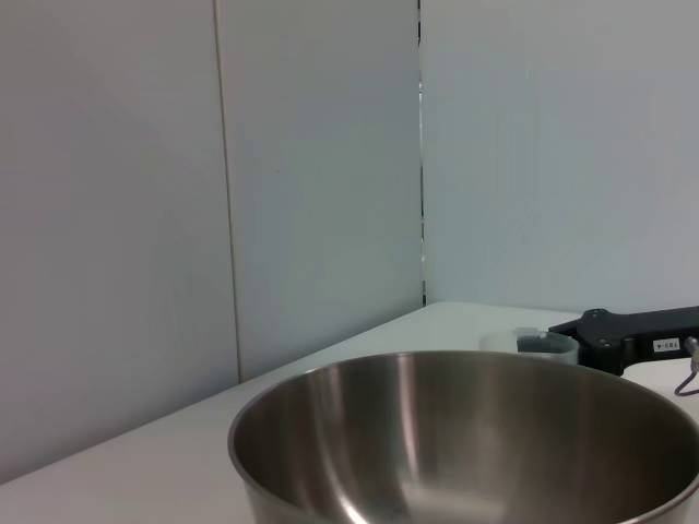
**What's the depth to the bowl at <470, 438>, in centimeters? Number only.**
39.8

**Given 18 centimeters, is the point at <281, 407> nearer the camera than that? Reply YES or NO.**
NO

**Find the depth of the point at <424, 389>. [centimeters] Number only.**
40.8

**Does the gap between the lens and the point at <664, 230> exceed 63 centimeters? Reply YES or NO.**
YES

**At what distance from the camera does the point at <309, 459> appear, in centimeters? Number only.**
36.7

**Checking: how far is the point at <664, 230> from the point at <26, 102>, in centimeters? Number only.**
69.5

